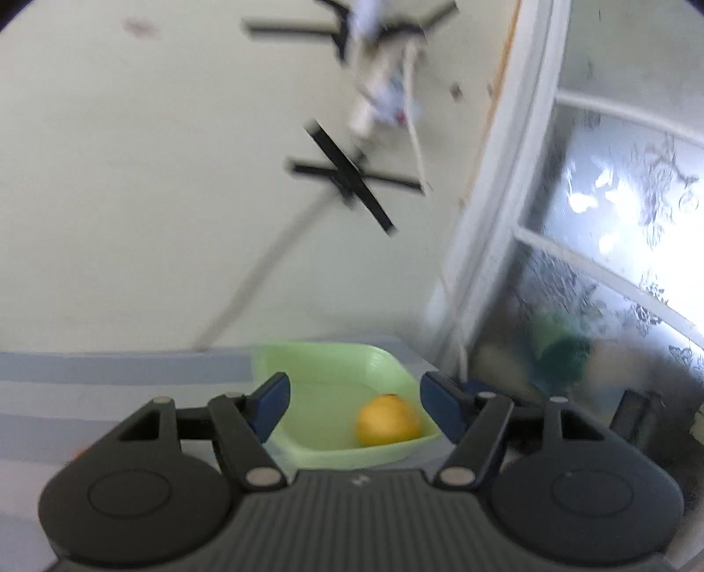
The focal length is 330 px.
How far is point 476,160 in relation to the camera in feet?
1.676

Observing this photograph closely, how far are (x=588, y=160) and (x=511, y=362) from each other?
383 mm

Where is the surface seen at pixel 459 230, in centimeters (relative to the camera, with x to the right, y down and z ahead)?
(17.5, -13.0, 55.8)

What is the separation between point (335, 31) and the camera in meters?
0.284

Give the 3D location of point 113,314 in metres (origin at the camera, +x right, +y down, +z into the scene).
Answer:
(-0.290, 0.012, 0.306)

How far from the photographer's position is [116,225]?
268mm

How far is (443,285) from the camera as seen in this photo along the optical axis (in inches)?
23.26

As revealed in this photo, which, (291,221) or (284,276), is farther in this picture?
(284,276)

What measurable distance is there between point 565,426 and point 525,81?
588 millimetres

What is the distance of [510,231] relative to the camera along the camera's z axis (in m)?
0.520

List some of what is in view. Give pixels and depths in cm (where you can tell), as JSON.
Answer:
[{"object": "yellow-orange fruit", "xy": [387, 420], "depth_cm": 29.3}, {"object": "frosted window", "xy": [616, 220]}, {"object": "pale green tray", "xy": [326, 365], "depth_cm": 39.4}]

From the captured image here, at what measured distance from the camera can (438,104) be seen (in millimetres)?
412

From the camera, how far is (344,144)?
0.373m

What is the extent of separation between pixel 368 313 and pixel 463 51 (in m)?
0.466

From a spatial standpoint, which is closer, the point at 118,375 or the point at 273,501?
the point at 273,501

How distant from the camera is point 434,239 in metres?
0.547

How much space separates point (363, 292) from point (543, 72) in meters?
0.518

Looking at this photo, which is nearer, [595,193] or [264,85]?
[264,85]
